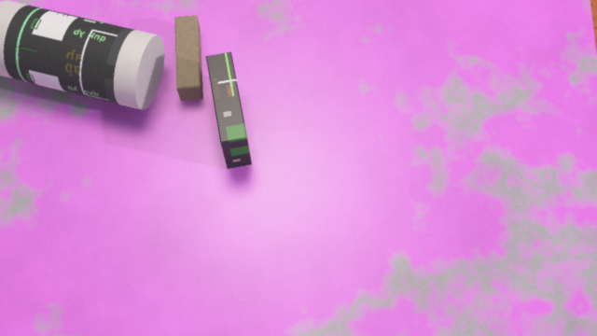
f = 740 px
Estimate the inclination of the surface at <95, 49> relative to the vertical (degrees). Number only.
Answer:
78
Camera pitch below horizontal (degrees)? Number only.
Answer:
68
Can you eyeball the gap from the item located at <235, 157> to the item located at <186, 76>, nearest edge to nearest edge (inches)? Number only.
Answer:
0.3
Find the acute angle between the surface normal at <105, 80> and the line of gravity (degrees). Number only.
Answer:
53
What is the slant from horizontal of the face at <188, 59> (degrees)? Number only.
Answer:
0
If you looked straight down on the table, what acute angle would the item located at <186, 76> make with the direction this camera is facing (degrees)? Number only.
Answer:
4
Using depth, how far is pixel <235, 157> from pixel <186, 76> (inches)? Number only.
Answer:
2.7
